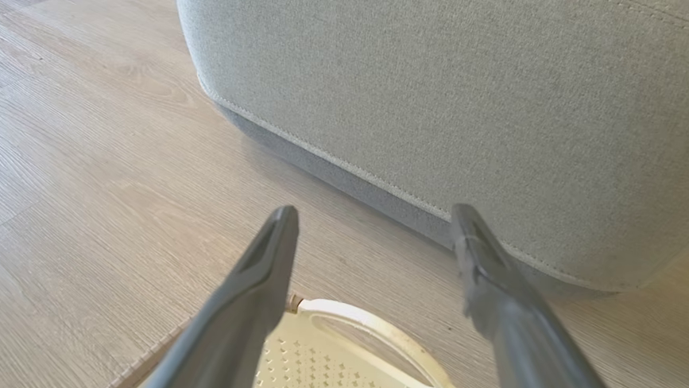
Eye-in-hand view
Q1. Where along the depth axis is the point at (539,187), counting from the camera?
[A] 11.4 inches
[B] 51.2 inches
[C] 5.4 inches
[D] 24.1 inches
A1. [A]

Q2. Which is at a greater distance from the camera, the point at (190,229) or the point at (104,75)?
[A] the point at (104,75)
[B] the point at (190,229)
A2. [A]

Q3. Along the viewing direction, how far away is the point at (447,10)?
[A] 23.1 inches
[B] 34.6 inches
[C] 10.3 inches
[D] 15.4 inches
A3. [C]

